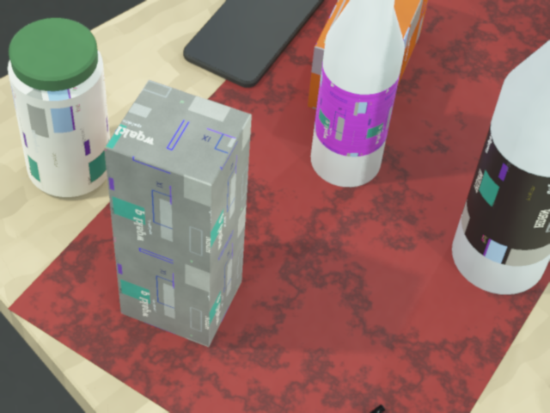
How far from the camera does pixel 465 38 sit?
1.061 metres

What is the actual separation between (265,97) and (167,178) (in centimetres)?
31.6

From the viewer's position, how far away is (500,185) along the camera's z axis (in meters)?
0.801

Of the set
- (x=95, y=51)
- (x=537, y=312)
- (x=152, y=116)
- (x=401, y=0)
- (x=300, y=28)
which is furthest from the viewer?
(x=300, y=28)

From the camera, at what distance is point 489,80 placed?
3.381ft

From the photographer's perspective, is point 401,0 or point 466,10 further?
point 466,10

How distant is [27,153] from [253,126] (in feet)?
0.655

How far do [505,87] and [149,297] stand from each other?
29.4 centimetres

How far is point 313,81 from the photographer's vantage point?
0.971 meters

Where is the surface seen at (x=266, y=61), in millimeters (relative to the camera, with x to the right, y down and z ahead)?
(-7, -130, 1018)

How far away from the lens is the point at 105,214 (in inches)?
36.10

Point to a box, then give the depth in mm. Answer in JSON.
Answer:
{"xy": [179, 209], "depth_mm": 723}

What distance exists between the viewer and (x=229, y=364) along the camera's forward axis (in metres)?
0.842

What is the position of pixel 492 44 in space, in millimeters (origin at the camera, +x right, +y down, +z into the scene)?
(204, -152, 1059)

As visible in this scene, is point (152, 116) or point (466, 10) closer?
point (152, 116)

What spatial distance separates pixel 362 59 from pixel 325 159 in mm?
124

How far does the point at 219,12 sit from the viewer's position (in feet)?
3.451

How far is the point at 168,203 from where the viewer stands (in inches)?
28.46
